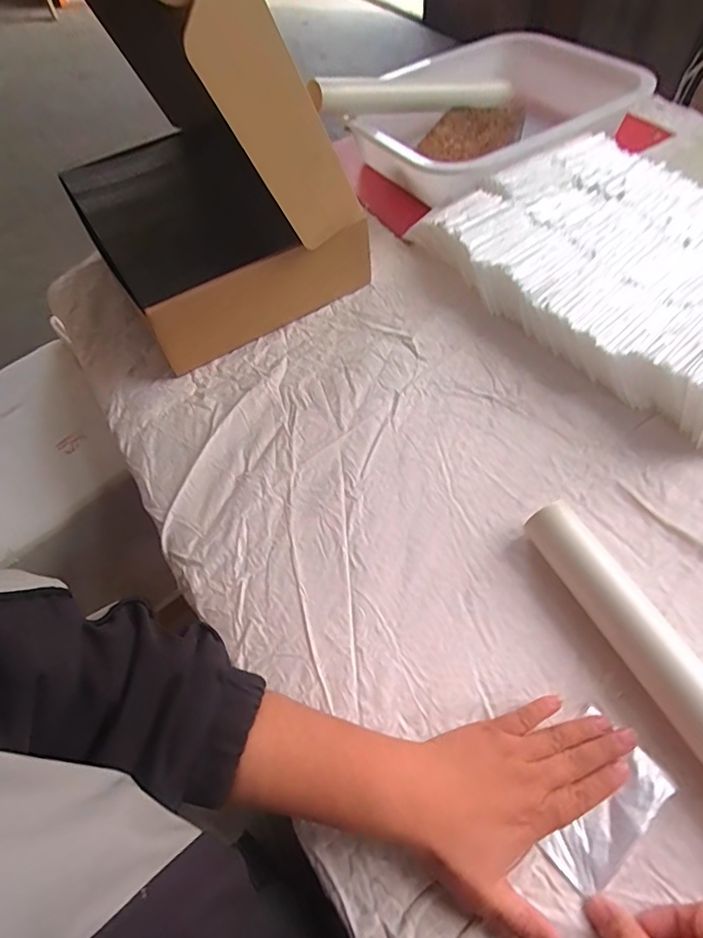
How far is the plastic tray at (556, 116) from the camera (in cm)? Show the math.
Edge pixels: (365, 164), (610, 56)
Real size ≈ 38.2 cm
Apparent size = sqrt((610 - 365)^2 + (164 - 56)^2) = 268 px
Focal length ≈ 520 px
Distance from the camera = focal length * real size / apparent size = 520 * 38.2 / 268 = 74.1 cm
